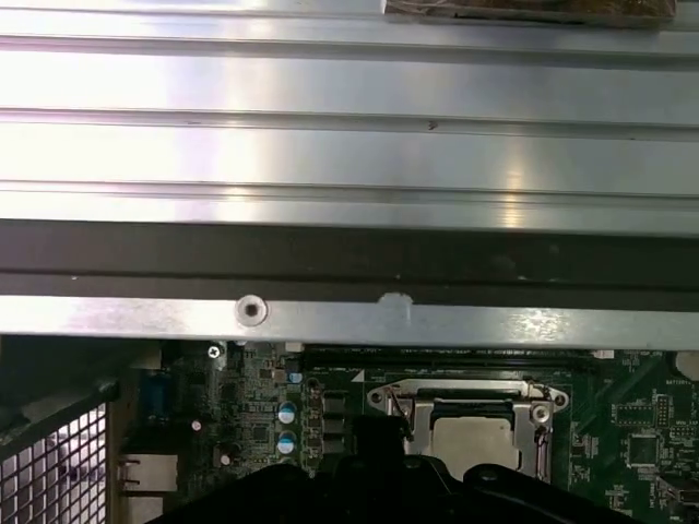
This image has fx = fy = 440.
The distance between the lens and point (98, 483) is 0.17 m.
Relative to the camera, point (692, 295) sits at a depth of 0.07 m.
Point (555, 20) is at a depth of 0.24 m.
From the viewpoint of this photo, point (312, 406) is 0.22 m away.
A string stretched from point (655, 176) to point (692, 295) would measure 0.22 m.
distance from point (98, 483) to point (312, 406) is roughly 0.10 m
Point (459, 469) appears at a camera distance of 0.21 m.
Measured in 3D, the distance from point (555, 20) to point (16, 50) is 0.30 m.
